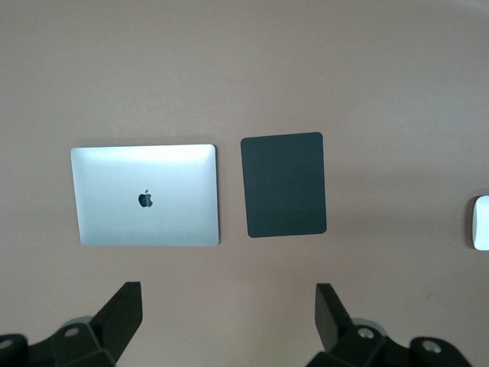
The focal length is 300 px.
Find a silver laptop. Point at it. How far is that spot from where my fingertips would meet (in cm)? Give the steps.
Where the fingertips would meet: pixel (228, 298), depth ~ 16.4 cm
Silver laptop: pixel (141, 195), depth ~ 62.0 cm
Forward = object depth - fingertip depth = 62.0 - 16.4 = 45.6 cm
Right of the fingertips ~ -21.0 cm
Down from the fingertips ~ -4.4 cm
Total distance = sqrt(forward**2 + right**2 + down**2) = sqrt(45.6**2 + (-21.0)**2 + (-4.4)**2) = 50.4 cm
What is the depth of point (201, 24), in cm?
57.3
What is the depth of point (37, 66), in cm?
60.1
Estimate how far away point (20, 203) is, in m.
0.65
